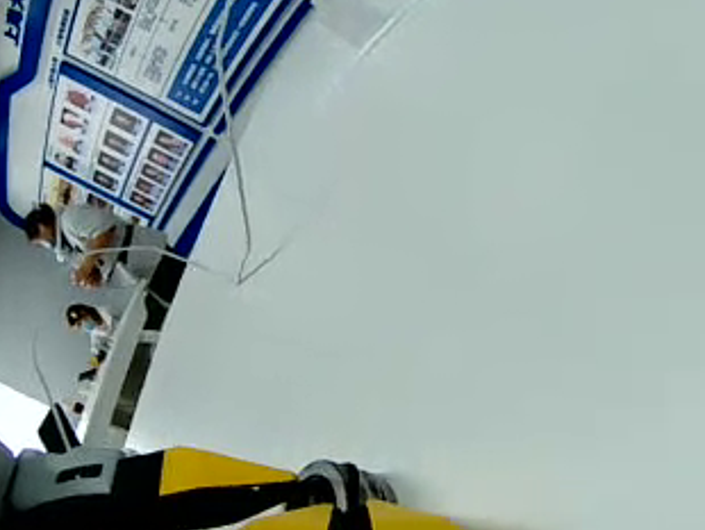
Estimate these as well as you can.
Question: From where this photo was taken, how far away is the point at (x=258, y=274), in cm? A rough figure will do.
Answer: ~38 centimeters.

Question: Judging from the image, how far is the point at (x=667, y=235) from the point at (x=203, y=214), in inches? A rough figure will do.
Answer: ~136 inches.

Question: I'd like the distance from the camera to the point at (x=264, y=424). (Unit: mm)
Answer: ~237 millimeters.

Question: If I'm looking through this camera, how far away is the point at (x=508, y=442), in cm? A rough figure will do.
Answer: ~11 centimeters.

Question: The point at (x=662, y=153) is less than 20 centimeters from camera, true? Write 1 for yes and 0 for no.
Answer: 1

